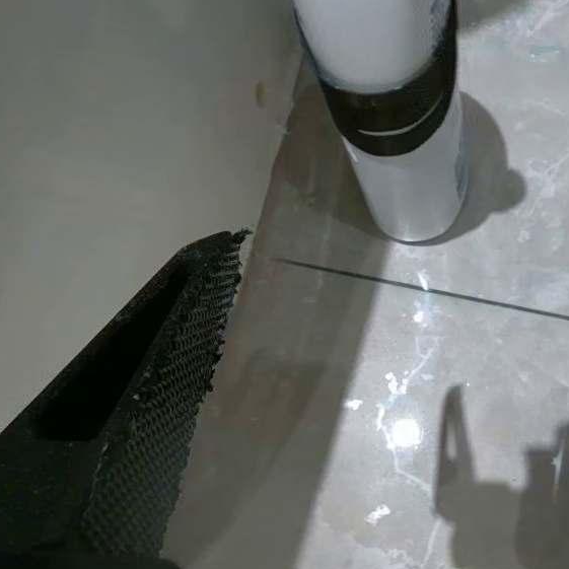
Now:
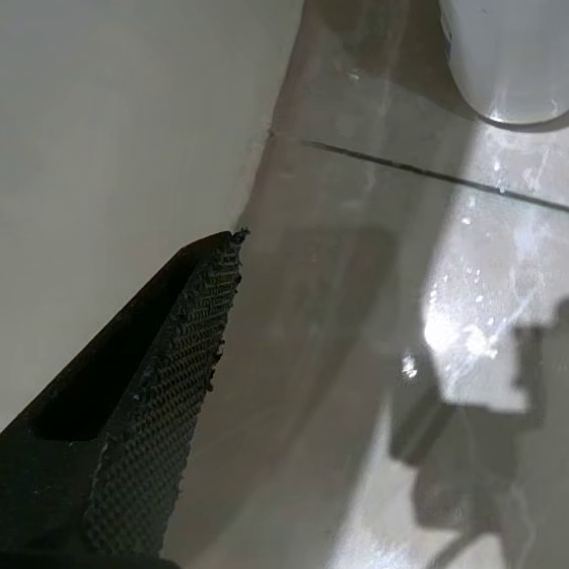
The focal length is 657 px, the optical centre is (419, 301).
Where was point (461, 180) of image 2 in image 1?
[380, 279]
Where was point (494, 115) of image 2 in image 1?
[399, 235]
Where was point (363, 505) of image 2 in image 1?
[323, 506]
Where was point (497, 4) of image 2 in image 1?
[385, 180]
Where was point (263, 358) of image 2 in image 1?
[249, 407]
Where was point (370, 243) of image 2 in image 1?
[321, 324]
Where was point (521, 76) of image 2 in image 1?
[409, 214]
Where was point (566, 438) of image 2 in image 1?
[459, 446]
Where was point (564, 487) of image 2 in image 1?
[460, 480]
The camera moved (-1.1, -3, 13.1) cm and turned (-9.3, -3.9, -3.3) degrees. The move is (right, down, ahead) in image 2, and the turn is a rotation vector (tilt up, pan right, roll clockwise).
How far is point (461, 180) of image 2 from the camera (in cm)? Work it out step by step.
Same point in image 1: (380, 279)
Lens distortion: small
With the camera's turn undone = (380, 279) rotated by (9.3, 3.9, 3.3) degrees = (429, 170)
Parallax in x = 429 − 461 = -32 px
Pixels from centre = 429 − 419 = 10 px
Depth = (focal length × move right − pixels from centre × move ahead) ÷ parallax = (657 × (-1.1) − 10 × 13.1) ÷ (-32) = (-722.7 − 131) ÷ (-32) = -853.7 ÷ (-32) = 26.7 cm
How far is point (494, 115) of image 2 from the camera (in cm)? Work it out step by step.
Same point in image 1: (399, 235)
Lens distortion: small
With the camera's turn undone = (399, 235) rotated by (9.3, 3.9, 3.3) degrees = (451, 125)
Parallax in x = 451 − 494 = -43 px
Pixels from centre = 451 − 419 = 32 px
Depth = (focal length × move right − pixels from centre × move ahead) ÷ parallax = (657 × (-1.1) − 32 × 13.1) ÷ (-43) = (-722.7 − 419.2) ÷ (-43) = -1141.9 ÷ (-43) = 26.6 cm
